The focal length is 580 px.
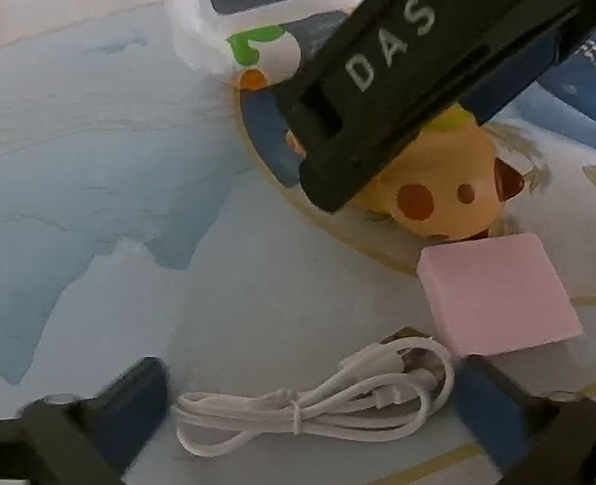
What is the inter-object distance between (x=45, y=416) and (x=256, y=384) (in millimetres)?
81

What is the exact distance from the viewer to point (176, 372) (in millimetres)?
167

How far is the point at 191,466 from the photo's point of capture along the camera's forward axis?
14.8 cm

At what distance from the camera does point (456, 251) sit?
179 mm

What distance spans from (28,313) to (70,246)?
1.19 inches

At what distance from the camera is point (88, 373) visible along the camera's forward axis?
16.6 cm

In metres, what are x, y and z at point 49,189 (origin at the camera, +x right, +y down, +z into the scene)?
(-0.100, -0.021, 0.218)

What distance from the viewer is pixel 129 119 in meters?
0.245

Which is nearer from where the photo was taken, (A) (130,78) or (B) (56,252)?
(B) (56,252)

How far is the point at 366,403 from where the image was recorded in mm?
153

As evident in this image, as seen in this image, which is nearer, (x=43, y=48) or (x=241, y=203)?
(x=241, y=203)

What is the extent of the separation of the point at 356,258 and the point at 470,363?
71 mm

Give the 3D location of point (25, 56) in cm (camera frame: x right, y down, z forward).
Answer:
(-15.4, -10.3, 28.9)

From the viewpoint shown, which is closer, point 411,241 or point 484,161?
point 484,161

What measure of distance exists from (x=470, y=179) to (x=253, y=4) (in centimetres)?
12.5

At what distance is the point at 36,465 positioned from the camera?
7.8 cm

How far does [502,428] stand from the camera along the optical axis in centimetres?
10.8
